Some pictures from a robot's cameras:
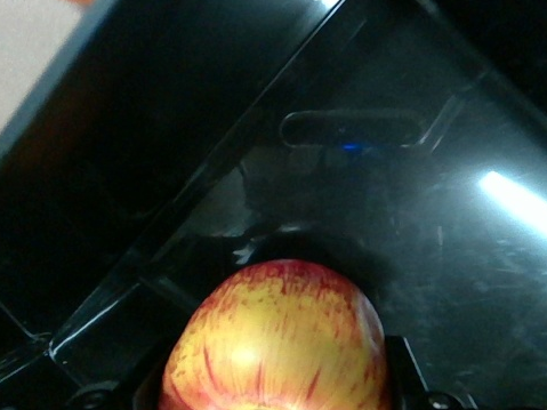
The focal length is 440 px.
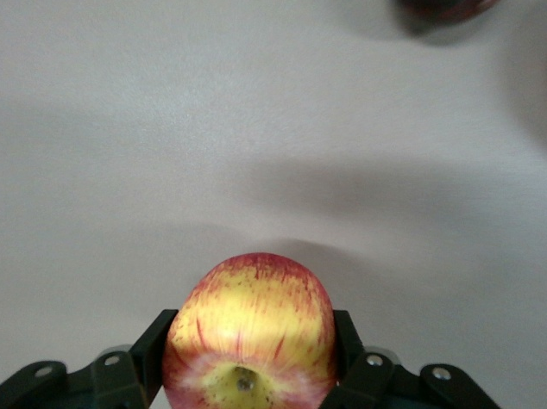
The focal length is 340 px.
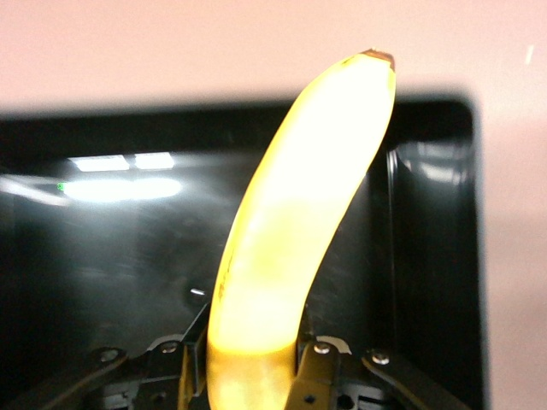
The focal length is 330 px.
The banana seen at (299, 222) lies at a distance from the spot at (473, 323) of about 123 millimetres.
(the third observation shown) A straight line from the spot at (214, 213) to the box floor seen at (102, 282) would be 104 millimetres long.
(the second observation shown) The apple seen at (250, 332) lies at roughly 108 millimetres from the camera.
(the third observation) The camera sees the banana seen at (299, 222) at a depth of 108 millimetres.
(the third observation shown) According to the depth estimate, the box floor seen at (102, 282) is 259 millimetres from the camera.
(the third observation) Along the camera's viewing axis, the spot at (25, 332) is 258 millimetres out.
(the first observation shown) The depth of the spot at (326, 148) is 169 millimetres.
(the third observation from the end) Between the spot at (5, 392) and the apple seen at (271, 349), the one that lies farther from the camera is the spot at (5, 392).
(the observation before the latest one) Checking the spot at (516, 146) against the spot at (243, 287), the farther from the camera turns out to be the spot at (516, 146).
